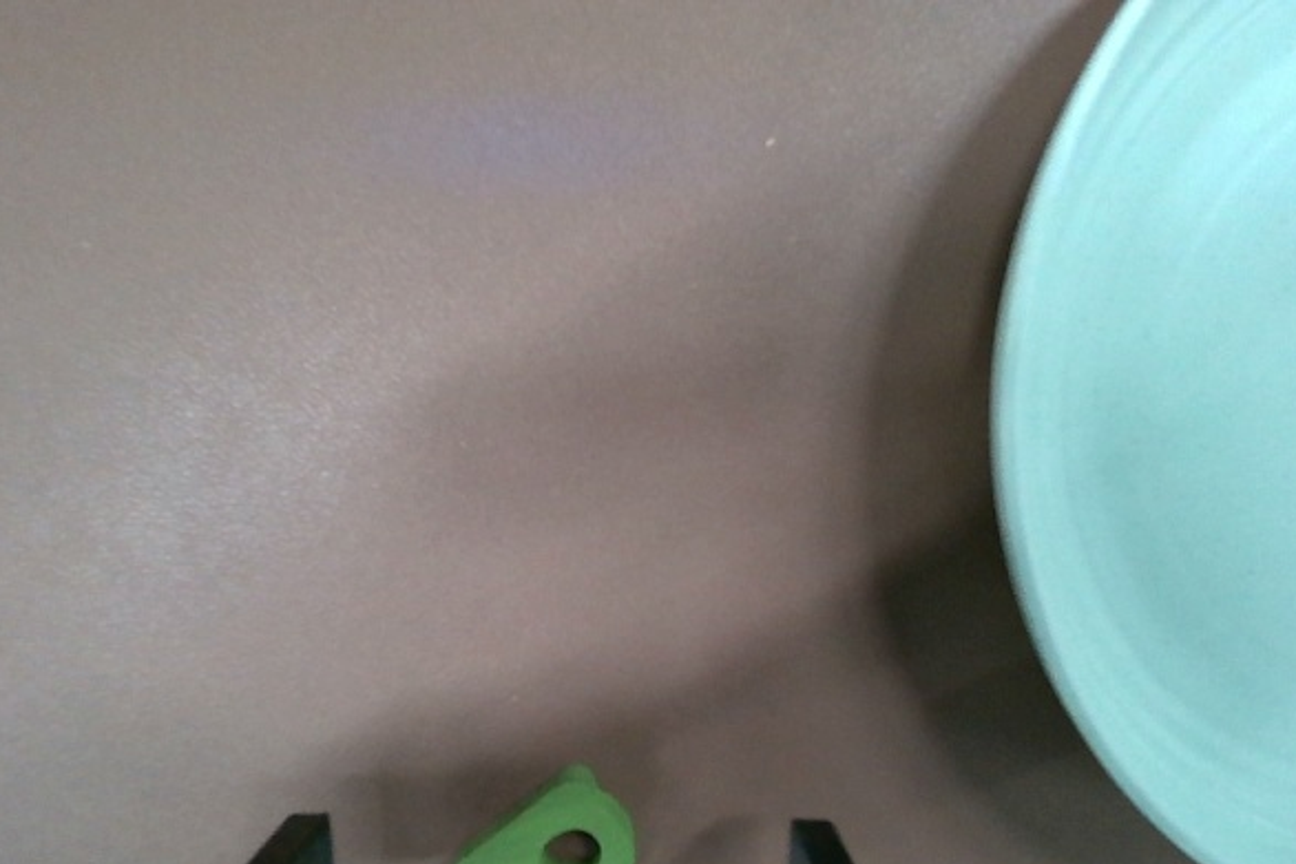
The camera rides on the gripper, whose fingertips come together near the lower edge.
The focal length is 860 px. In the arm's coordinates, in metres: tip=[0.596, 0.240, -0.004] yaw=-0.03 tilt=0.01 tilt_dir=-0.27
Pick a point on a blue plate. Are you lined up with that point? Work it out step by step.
Blue plate: pixel (1162, 332)
Spot straight below the gripper: (568, 841)
Error right in the image ≈ 0.106 m
Error up in the image ≈ 0.095 m
Image right, in the arm's axes = (cos(yaw), sin(yaw)) = (cos(-0.03), sin(-0.03)) = (1.000, -0.030)
Image up, in the arm's axes = (-sin(yaw), cos(yaw)) = (0.030, 1.000)
Move = error right · image right + error up · image up = 0.106 · (1.000, -0.030) + 0.095 · (0.030, 1.000) = (0.109, 0.092) m
Goal = tip + move = (0.596, 0.240) + (0.109, 0.092) = (0.705, 0.332) m
Distance to move = √(0.109² + 0.092²) = 0.143 m
Lined up (within 0.02 m)? 0.143 ≥ 0.02, so no
